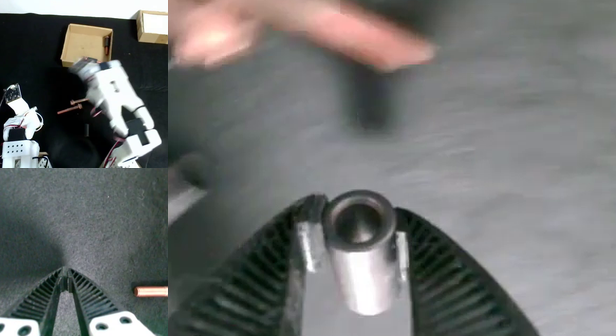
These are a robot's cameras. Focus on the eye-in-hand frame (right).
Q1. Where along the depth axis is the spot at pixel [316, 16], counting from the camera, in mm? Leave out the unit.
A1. 132

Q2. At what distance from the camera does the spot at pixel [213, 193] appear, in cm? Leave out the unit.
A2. 17.3

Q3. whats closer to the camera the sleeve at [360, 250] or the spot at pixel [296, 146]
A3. sleeve at [360, 250]

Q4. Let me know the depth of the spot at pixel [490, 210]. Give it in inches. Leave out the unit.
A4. 6.8

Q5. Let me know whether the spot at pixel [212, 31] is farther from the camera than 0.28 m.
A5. no

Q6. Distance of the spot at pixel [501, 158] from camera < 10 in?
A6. yes

